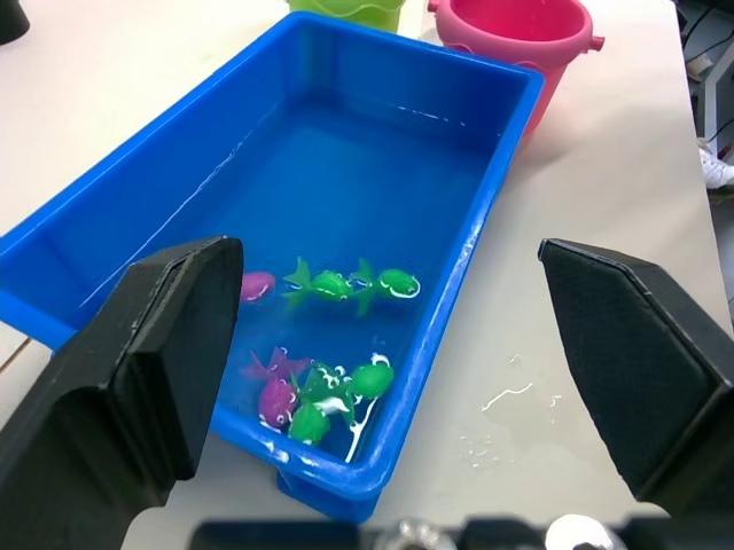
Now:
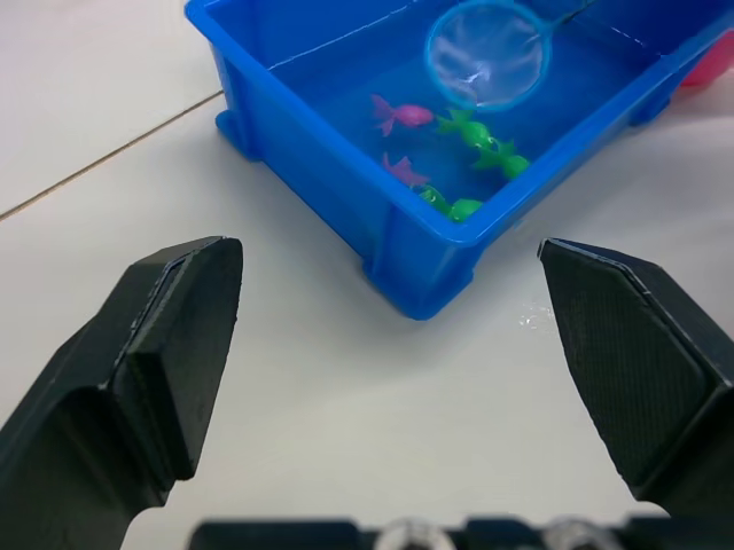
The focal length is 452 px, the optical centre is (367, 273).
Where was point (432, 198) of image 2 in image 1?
[322, 377]
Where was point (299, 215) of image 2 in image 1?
hidden
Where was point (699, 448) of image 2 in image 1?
on the gripper
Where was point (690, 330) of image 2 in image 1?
on the gripper
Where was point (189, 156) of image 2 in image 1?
hidden
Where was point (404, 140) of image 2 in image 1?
[274, 307]
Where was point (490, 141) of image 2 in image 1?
[363, 284]
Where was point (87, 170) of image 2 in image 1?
out of view
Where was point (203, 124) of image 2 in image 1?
[35, 360]
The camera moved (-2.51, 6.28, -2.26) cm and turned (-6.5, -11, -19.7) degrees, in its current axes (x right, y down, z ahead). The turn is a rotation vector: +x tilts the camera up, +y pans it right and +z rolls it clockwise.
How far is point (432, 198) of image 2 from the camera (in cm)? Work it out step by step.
In image 1: (322, 377)
Lens distortion: small
Corrected for the turn = (322, 377) rotated by (6.5, 11, 19.7) degrees = (384, 318)
Shift in y = 318 - 198 = 120 px
Pixels from centre = 318 - 273 = 45 px
Depth = (focal length × move down - pixels from centre × move ahead) / shift = (452 × 6.28 - 45 × (-2.26)) / 120 = (2838.56 - (-101.7)) / 120 = 2940.26 / 120 = 24.5 cm
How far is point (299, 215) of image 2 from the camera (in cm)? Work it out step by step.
In image 1: hidden, so can't triangulate
Estimated depth ≈ 26.9 cm
